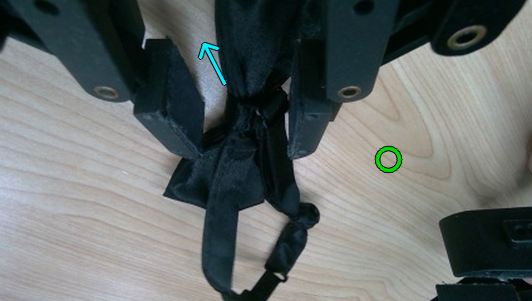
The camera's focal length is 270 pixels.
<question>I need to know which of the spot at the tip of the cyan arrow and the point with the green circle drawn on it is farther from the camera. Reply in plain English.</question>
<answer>Depth comparison of the spot at the tip of the cyan arrow and the point with the green circle drawn on it: the farther is the point with the green circle drawn on it.</answer>
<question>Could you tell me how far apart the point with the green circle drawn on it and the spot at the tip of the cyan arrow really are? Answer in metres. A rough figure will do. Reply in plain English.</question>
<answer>Going straight from the point with the green circle drawn on it to the spot at the tip of the cyan arrow covers 0.11 meters.</answer>
